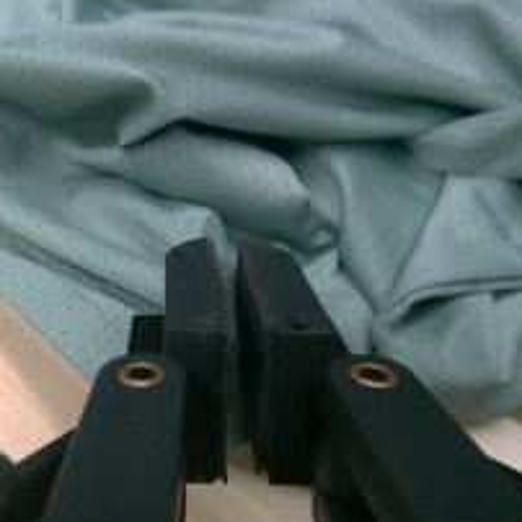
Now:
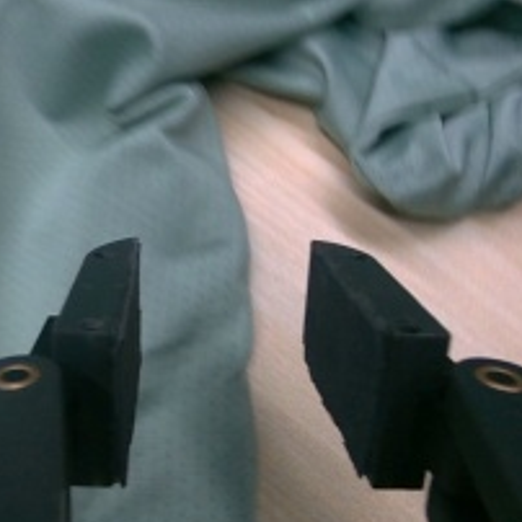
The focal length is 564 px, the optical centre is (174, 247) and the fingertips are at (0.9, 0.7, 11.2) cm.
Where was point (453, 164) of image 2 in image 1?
[500, 365]
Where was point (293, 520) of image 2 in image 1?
out of view
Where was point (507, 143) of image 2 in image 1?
out of view
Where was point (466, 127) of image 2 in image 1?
out of view
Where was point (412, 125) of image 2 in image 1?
[456, 300]
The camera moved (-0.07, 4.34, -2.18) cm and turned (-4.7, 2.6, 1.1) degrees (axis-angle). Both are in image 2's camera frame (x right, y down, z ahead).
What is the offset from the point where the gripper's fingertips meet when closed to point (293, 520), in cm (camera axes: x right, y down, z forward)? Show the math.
In image 1: out of view, so can't triangulate
Estimated depth ≈ 12.6 cm
Right of the camera = (x - centre x) * depth / focal length = (293 - 174) * 12.6 / 564 = 2.7 cm
Down from the camera = (y - centre y) * depth / focal length = (520 - 247) * 12.6 / 564 = 6.1 cm
From the fingertips = (right, down, depth) - fingertips = (2.7, 6.1, 12.6) - (0.9, 0.7, 11.2) = (1.8, 5.4, 1.4) cm
Would closing now pinch that exact spot? no
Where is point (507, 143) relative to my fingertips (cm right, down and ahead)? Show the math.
In image 1: out of view, so can't triangulate
Estimated depth ≈ 15.6 cm
Right of the camera = (x - centre x) * depth / focal length = (507 - 174) * 15.6 / 564 = 9.2 cm
Down from the camera = (y - centre y) * depth / focal length = (143 - 247) * 15.6 / 564 = -2.9 cm
From the fingertips = (right, down, depth) - fingertips = (9.2, -2.9, 15.6) - (0.9, 0.7, 11.2) = (8.3, -3.6, 4.4) cm
Would closing now pinch that exact spot? no
